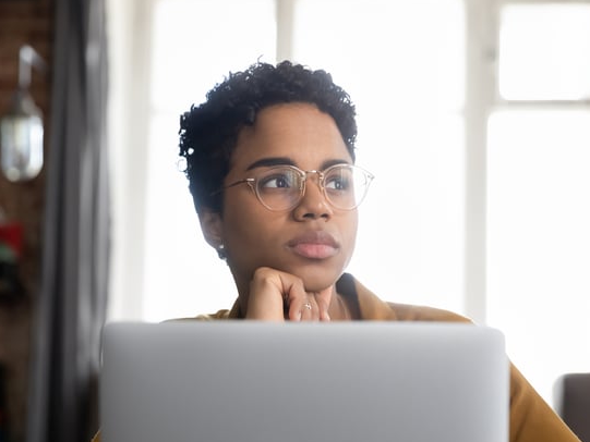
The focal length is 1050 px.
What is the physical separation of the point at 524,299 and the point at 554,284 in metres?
0.13

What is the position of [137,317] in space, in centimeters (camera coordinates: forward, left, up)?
(402, 60, -37)

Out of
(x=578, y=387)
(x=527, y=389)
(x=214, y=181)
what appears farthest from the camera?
(x=578, y=387)

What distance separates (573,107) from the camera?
12.8 feet

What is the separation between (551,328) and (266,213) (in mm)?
2682

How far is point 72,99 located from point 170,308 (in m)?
0.86

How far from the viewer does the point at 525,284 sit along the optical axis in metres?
3.88

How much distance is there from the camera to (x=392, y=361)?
31.2 inches

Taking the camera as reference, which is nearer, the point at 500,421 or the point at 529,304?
the point at 500,421

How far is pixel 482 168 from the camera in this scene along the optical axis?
3916 mm

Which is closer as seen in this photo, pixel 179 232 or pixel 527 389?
pixel 527 389

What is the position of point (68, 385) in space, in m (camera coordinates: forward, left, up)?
(3.61, 0.78, -0.57)

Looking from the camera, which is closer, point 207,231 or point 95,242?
point 207,231

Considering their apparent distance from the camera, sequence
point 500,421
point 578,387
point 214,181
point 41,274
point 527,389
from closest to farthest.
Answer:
point 500,421 → point 527,389 → point 214,181 → point 578,387 → point 41,274

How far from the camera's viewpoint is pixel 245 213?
140 centimetres

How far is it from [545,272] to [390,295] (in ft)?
1.90

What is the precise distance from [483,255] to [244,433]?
318cm

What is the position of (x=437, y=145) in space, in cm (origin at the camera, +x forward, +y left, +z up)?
(393, -53, 28)

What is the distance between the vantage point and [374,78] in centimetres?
394

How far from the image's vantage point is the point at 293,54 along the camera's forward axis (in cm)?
398

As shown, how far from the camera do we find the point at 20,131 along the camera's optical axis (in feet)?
11.0

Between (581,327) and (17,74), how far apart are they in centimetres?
229

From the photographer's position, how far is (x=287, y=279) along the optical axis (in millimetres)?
1319
